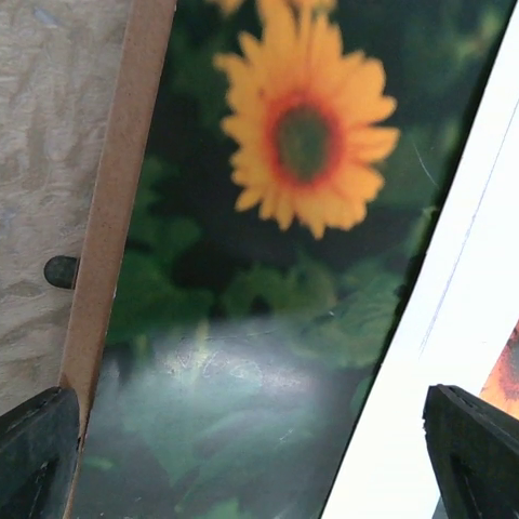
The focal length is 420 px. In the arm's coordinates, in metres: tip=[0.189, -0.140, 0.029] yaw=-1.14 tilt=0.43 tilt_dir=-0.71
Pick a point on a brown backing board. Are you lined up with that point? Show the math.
Brown backing board: pixel (148, 27)
Spot straight below the gripper: (227, 374)
Error right in the picture ≈ -0.014 m
Error up in the picture ≈ 0.081 m
Picture right, in the arm's axes = (cos(yaw), sin(yaw)) = (cos(-1.14), sin(-1.14)) = (0.418, -0.909)
Picture up, in the arm's axes = (-sin(yaw), cos(yaw)) = (0.909, 0.418)
Move = error right × picture right + error up × picture up = -0.014 × (0.418, -0.909) + 0.081 × (0.909, 0.418) = (0.068, 0.047) m
New position = tip + move = (0.189, -0.140) + (0.068, 0.047) = (0.257, -0.093) m
Length of the move = √(0.068² + 0.047²) = 0.083 m
Lined up (within 0.02 m)? 0.083 ≥ 0.02, so no
